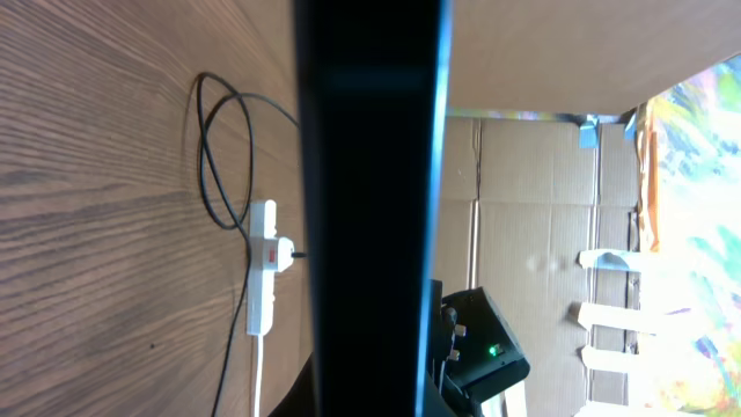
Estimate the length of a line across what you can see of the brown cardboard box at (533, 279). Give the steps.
Actual size ~ 70.3 cm
Edges: (526, 396), (543, 122)
Apparent size = sqrt((543 - 526)**2 + (396 - 122)**2) = 275 px
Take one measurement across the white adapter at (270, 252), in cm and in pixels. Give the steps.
Actual size ~ 20.9 cm
Edges: (268, 332), (273, 200)
Apparent size = sqrt((273 - 268)**2 + (332 - 200)**2) = 132 px
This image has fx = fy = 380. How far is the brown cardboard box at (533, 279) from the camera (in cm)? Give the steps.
Distance from the camera = focal length * actual size / apparent size = 380 * 70.3 / 275 = 97.1 cm
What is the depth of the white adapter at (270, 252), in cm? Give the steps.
Distance from the camera = focal length * actual size / apparent size = 380 * 20.9 / 132 = 60.2 cm
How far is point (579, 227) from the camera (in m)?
0.95
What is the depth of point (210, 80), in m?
0.42
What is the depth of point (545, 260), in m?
0.95
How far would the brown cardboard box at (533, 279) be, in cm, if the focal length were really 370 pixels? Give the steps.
Distance from the camera = focal length * actual size / apparent size = 370 * 70.3 / 275 = 94.6 cm
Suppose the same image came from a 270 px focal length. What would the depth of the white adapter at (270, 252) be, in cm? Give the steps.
Distance from the camera = focal length * actual size / apparent size = 270 * 20.9 / 132 = 42.8 cm
